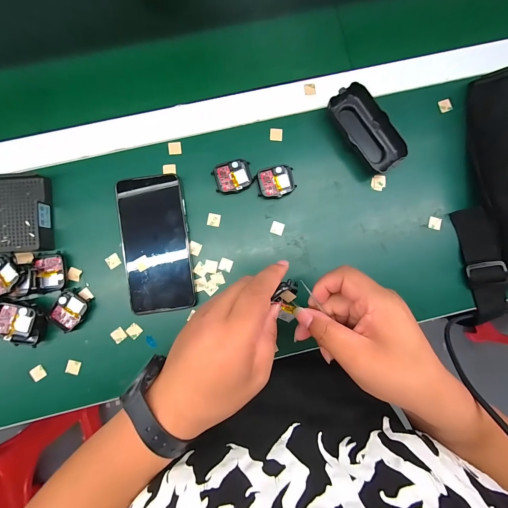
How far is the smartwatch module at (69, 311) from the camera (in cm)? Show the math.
Edge pixels: (80, 296), (59, 327)
Physical size ≈ 4.6 cm
Apparent size = √((80 − 59)² + (327 − 296)²) = 37 px
Focal length ≈ 260 px
Distance = focal length × physical size / apparent size = 260 × 4.6 / 37 = 32.3 cm
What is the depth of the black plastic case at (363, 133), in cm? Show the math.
Edge pixels: (340, 88), (394, 164)
Physical size ≈ 11.7 cm
Apparent size = √((394 − 340)² + (164 − 88)²) = 93 px
Distance = focal length × physical size / apparent size = 260 × 11.7 / 93 = 32.7 cm
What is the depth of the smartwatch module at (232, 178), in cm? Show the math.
Edge pixels: (211, 174), (249, 163)
Physical size ≈ 5.0 cm
Apparent size = √((249 − 211)² + (174 − 163)²) = 40 px
Distance = focal length × physical size / apparent size = 260 × 5.0 / 40 = 32.5 cm
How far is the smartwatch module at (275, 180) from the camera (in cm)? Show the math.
Edge pixels: (259, 194), (296, 185)
Physical size ≈ 4.8 cm
Apparent size = √((296 − 259)² + (194 − 185)²) = 38 px
Distance = focal length × physical size / apparent size = 260 × 4.8 / 38 = 32.8 cm
